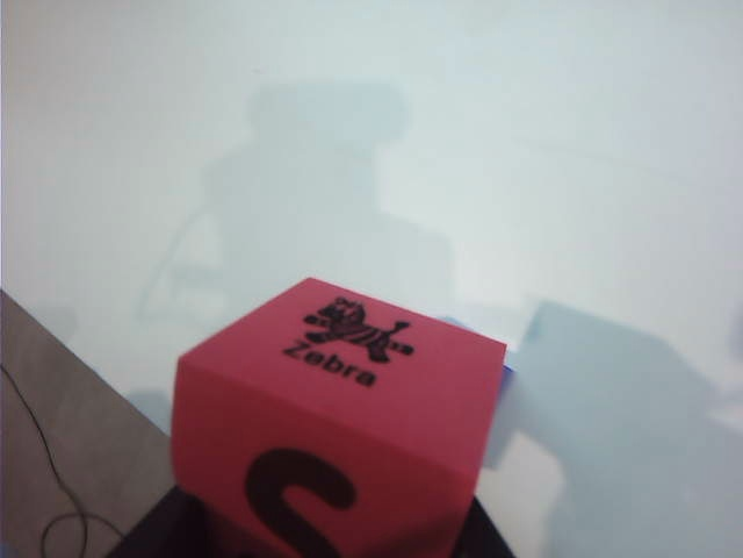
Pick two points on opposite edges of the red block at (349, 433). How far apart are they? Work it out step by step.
True span ≈ 4.8 cm
Edge pixels: (177, 376), (478, 476)
Apparent span = √((478 - 177)² + (476 - 376)²) = 317 px
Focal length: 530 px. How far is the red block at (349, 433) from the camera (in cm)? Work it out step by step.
Distance = focal length · true span / apparent span = 530 · 4.8 / 317 = 8.0 cm
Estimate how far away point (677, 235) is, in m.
0.222
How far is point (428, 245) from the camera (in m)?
0.265
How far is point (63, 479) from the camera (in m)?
1.262
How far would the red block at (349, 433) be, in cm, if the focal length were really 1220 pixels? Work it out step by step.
Distance = focal length · true span / apparent span = 1220 · 4.8 / 317 = 18.5 cm
